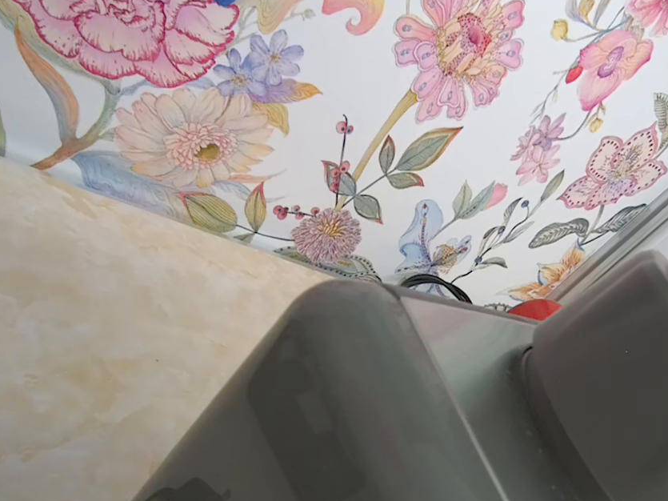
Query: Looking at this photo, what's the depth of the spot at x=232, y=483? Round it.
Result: 13 cm
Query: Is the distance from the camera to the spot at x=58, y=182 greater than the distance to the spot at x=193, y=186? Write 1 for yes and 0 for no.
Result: 0
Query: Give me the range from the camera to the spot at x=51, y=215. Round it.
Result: 47 cm
